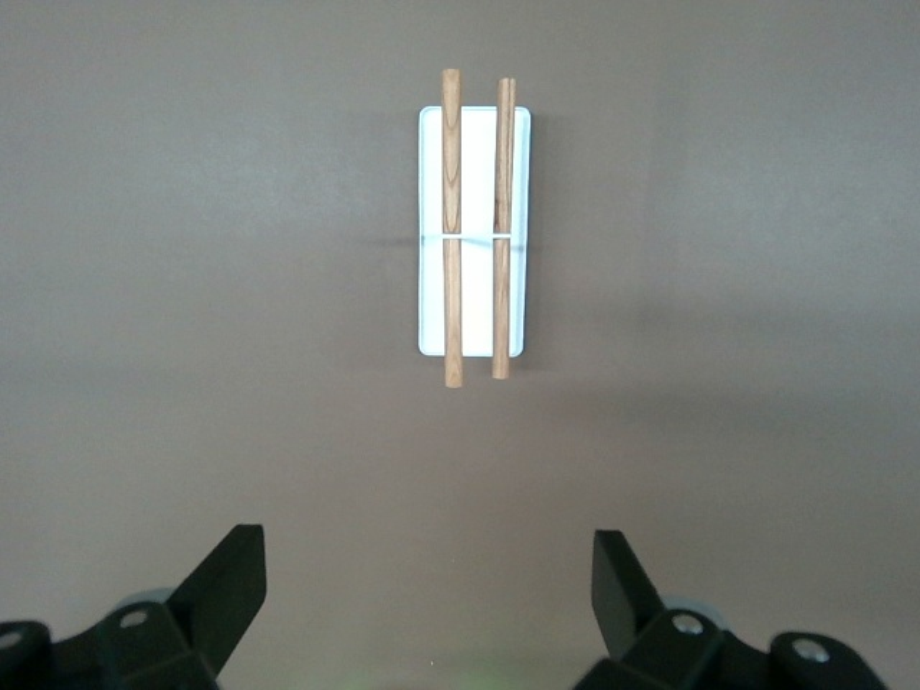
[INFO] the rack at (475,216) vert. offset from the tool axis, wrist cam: Up 157 millimeters.
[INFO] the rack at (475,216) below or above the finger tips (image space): Above.
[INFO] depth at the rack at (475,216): 526 millimeters.
